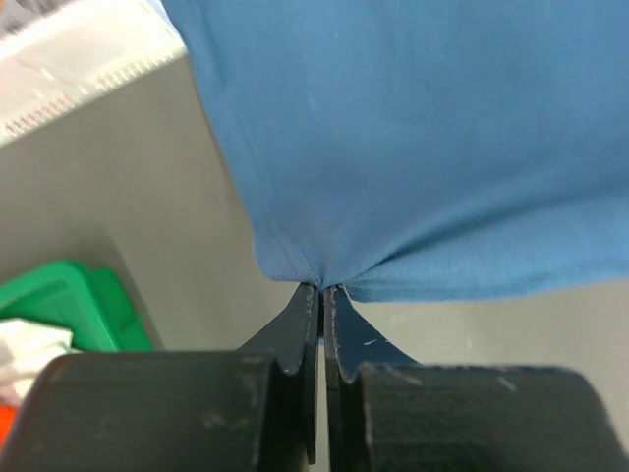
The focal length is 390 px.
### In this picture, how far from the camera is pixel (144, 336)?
Its depth is about 30.9 cm.

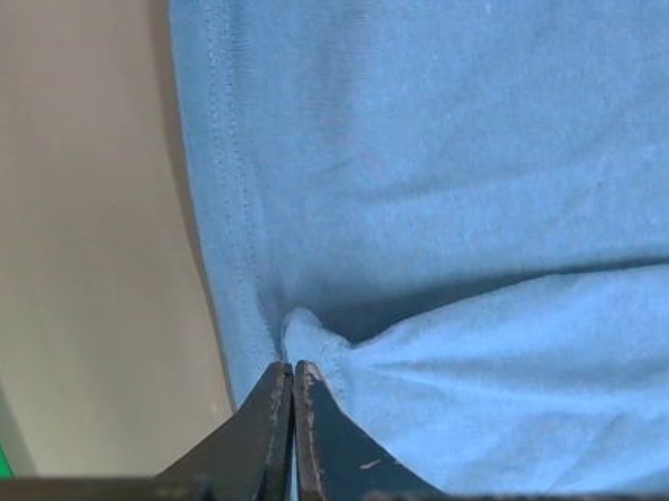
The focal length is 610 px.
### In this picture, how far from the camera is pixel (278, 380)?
Its depth is about 12.6 cm.

